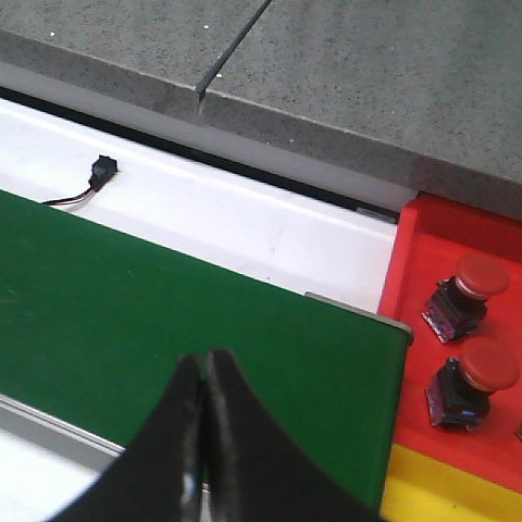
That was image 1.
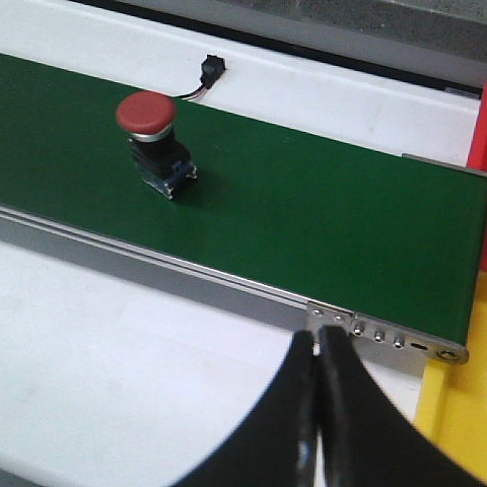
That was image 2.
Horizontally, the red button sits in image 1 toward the right.
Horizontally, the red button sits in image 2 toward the left.
